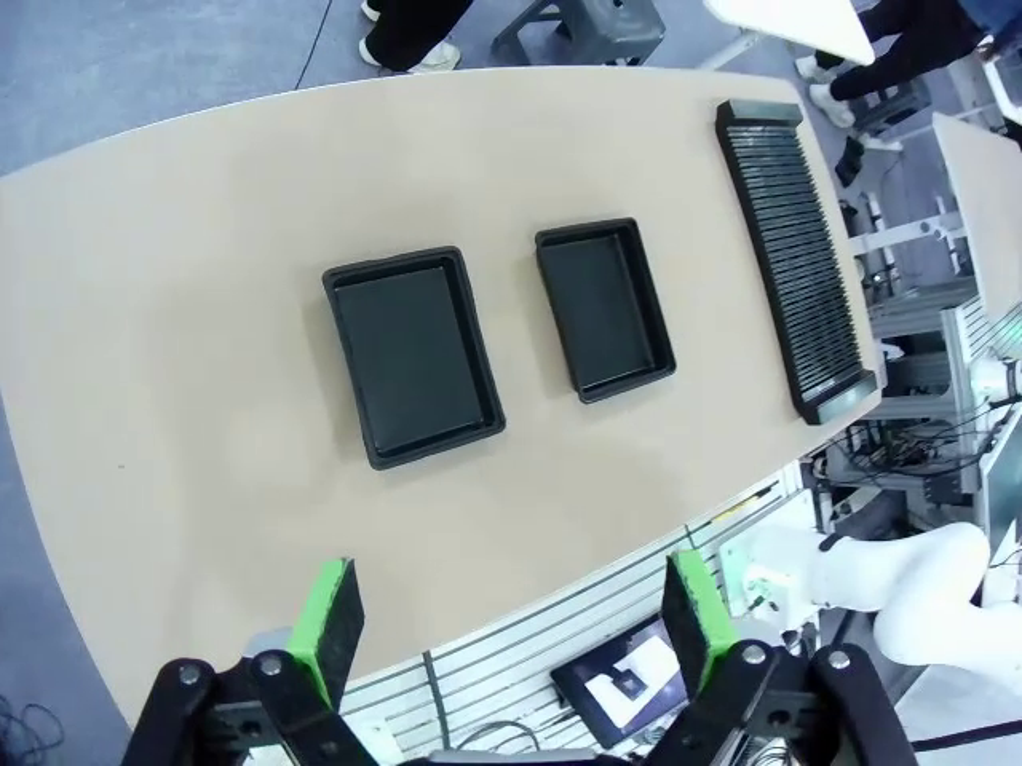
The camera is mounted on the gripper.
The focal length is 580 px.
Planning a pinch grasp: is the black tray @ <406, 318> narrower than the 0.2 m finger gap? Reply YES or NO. YES
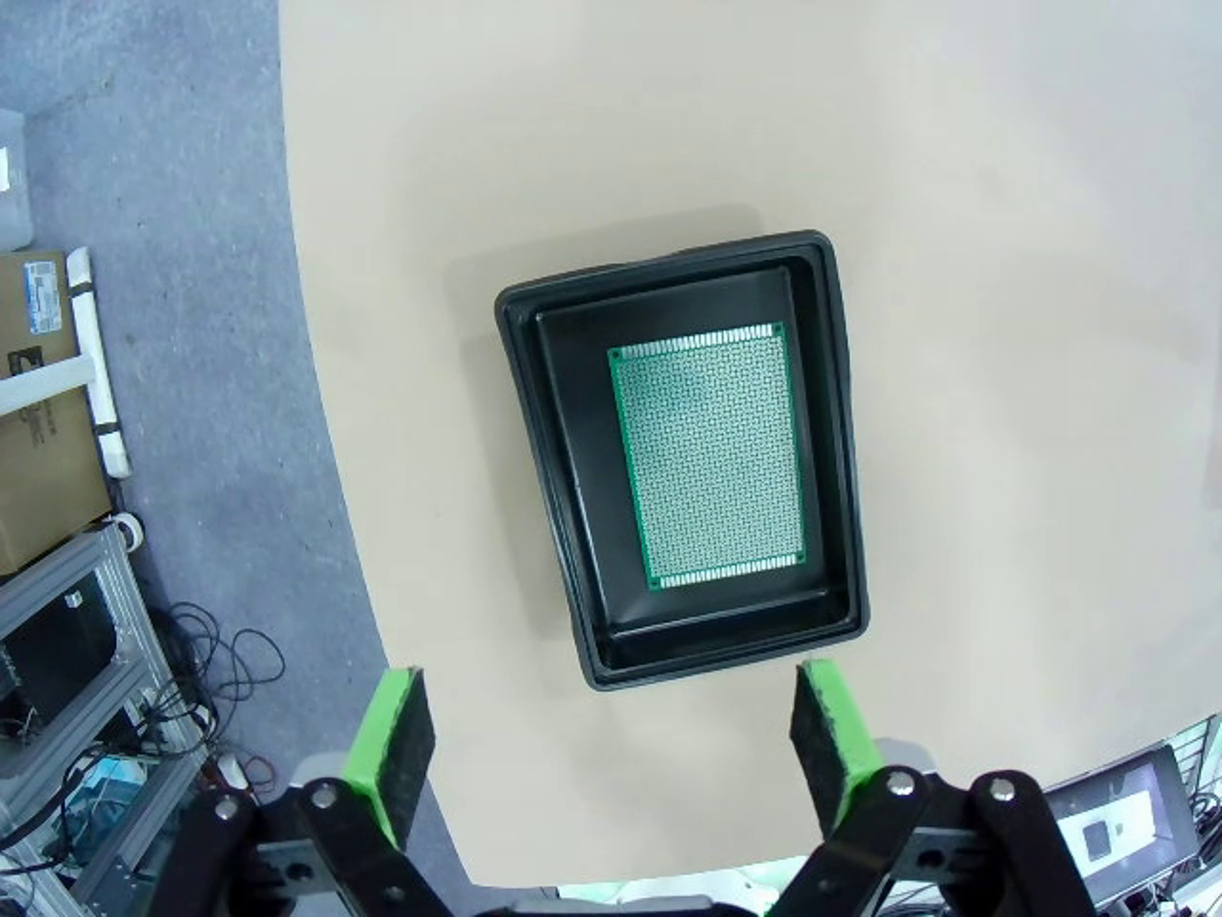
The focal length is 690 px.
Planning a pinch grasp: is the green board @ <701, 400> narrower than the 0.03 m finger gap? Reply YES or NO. NO
